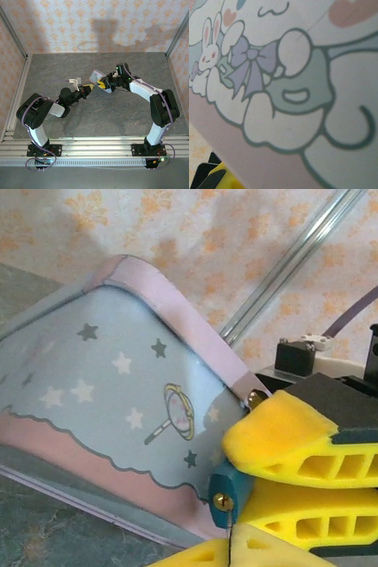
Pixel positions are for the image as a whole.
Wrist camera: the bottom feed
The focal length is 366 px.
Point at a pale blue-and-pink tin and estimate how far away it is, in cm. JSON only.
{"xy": [91, 393], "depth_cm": 11.2}
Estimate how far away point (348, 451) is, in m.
0.122
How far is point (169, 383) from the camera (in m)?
0.130
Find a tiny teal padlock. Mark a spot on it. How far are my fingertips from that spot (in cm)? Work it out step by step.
Where the fingertips would meet: at (229, 547), depth ≈ 9.4 cm
Tiny teal padlock: at (232, 487), depth ≈ 12.3 cm
Ahead = object depth - fingertip depth = 12.3 - 9.4 = 2.9 cm
Right of the fingertips ≈ 0.1 cm
Down from the fingertips ≈ -0.9 cm
Distance = sqrt(ahead^2 + right^2 + down^2) = sqrt(2.9^2 + 0.1^2 + (-0.9)^2) = 3.0 cm
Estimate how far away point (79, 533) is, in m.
0.236
